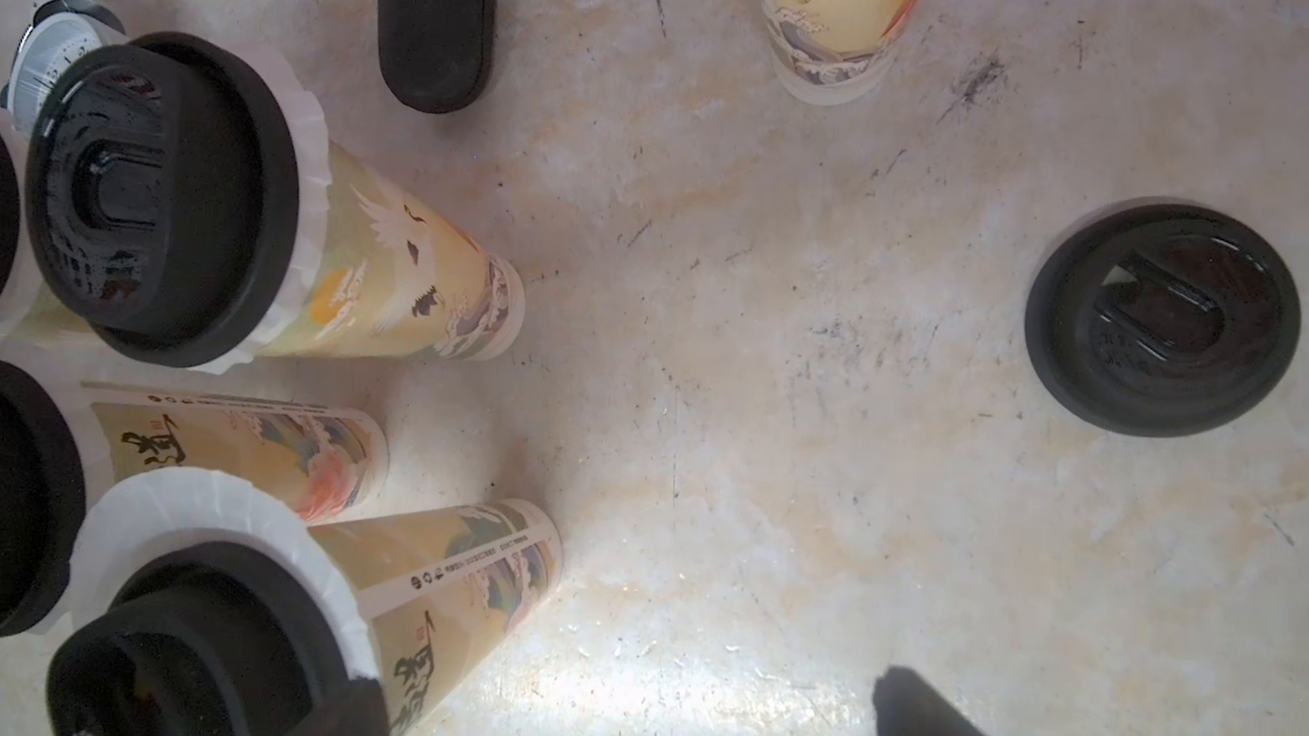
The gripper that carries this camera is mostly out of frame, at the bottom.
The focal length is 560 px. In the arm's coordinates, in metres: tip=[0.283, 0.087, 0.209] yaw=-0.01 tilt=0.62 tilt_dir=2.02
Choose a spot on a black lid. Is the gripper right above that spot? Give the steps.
Black lid: pixel (162, 169)
Spot straight below the gripper: (745, 544)
Error right in the image ≈ -0.141 m
Error up in the image ≈ 0.115 m
Image right, in the arm's axes = (cos(yaw), sin(yaw)) = (cos(-0.01), sin(-0.01)) = (1.000, -0.010)
Image up, in the arm's axes = (-sin(yaw), cos(yaw)) = (0.010, 1.000)
Move = error right × image right + error up × image up = -0.141 × (1.000, -0.010) + 0.115 × (0.010, 1.000) = (-0.140, 0.116) m
Target = tip + move = (0.283, 0.087) + (-0.140, 0.116) = (0.143, 0.203) m
Distance to move = √((-0.140)² + 0.116²) = 0.182 m
Lined up (within 0.02 m)? 0.182 ≥ 0.02, so no
